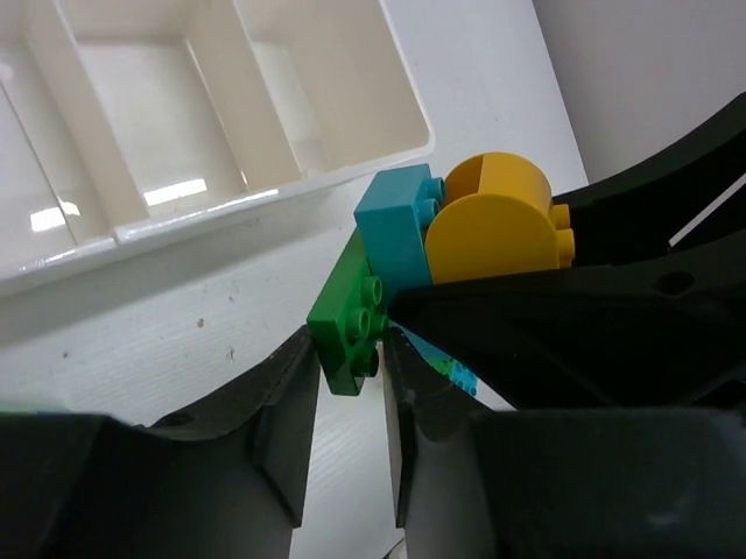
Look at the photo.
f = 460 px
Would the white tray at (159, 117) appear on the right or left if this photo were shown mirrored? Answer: right
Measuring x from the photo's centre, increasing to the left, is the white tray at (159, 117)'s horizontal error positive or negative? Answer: positive
